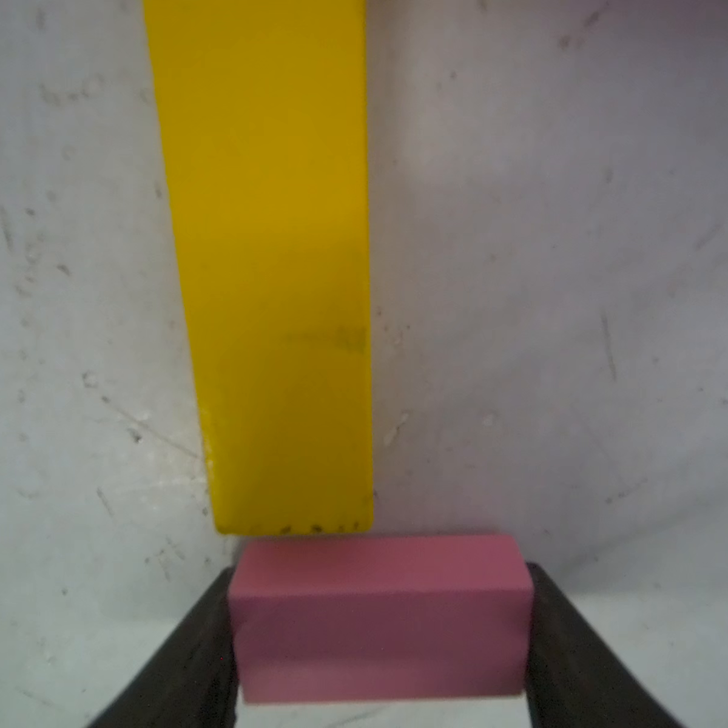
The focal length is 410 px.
vertical aim offset for the yellow block at pixel column 258, row 64, gripper frame (cm):
9.6 up
the light pink block at pixel column 358, row 617 from gripper fingertips (cm):
1.4
fingertip approach distance the yellow block at pixel column 258, row 64 (cm):
0.5
L/R offset from the jaws to the yellow block at pixel column 258, row 64 (cm):
1.7 left
